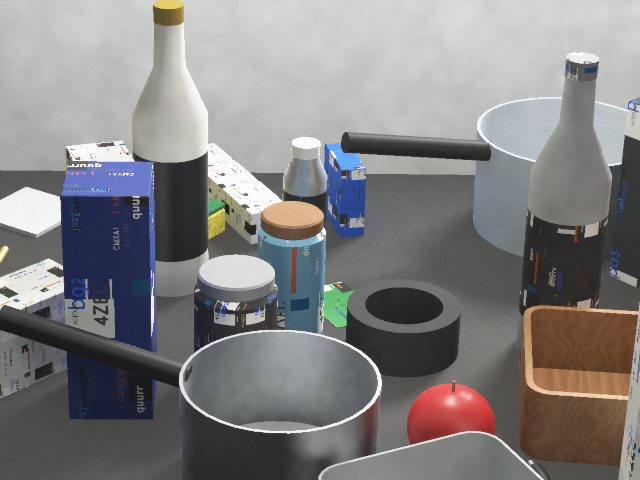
Q: Can you tell how far the surface at (520, 149) is from the camera in m?
A: 2.03m
Q: Can you tell how far the bottle at (174, 155) is from the camera in m?
A: 1.73m
Q: Can you tell how far the tile at (30, 212) is from the camera in m?
A: 1.96m
Q: Can you tell how far the pot at (247, 396) is from the camera in m?
A: 1.56m
Q: Can you tell how far the surface at (192, 206) is from the camera in m?
A: 1.76m
